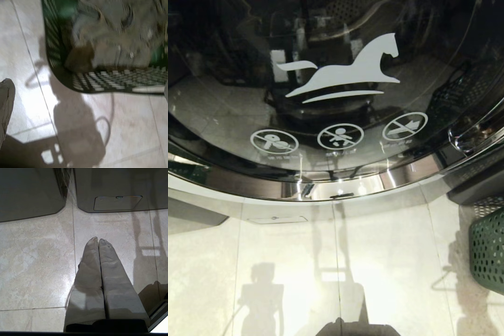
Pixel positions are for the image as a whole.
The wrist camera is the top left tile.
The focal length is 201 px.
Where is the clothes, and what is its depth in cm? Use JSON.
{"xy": [119, 26], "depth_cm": 53.1}
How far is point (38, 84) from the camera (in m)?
0.620
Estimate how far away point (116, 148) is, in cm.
66.3
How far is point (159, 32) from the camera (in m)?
0.583
